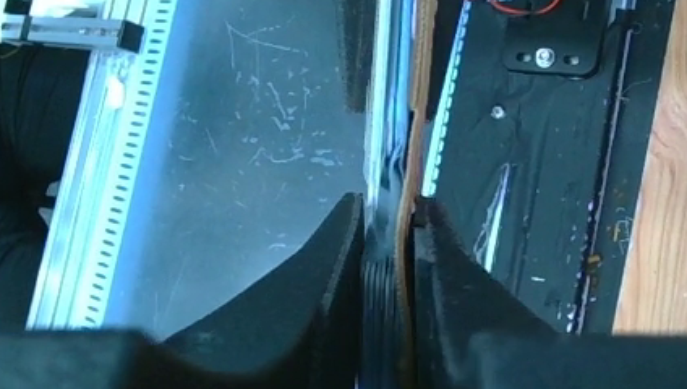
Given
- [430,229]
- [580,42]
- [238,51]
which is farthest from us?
[238,51]

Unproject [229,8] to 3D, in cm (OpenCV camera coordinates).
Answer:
(-10.9, -17.9, 67.1)

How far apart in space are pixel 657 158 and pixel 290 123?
306 mm

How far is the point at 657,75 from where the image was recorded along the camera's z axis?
1.399ft

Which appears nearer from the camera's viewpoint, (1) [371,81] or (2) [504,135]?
(1) [371,81]

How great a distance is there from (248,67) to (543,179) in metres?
0.307

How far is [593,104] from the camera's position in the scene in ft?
1.455

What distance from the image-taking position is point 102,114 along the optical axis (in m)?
0.770

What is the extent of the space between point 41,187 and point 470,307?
103.4cm

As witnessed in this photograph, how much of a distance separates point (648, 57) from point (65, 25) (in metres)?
0.637

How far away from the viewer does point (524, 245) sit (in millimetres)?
465

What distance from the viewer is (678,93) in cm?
41.0

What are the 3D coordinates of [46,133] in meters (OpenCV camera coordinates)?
(-0.394, -0.084, 0.977)

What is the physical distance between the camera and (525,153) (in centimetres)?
46.8

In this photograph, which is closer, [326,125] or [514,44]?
[514,44]

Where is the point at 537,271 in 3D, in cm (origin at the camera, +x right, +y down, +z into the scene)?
(12.9, 5.1, 45.8)

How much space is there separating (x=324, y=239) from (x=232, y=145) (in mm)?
541

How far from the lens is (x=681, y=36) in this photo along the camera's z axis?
412 millimetres

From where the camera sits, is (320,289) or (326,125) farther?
(326,125)

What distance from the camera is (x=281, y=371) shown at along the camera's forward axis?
2.74 inches

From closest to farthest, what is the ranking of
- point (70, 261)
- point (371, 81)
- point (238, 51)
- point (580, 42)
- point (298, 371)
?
point (298, 371)
point (371, 81)
point (580, 42)
point (238, 51)
point (70, 261)

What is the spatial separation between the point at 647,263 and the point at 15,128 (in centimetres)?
86.6

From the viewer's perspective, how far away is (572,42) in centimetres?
45.0
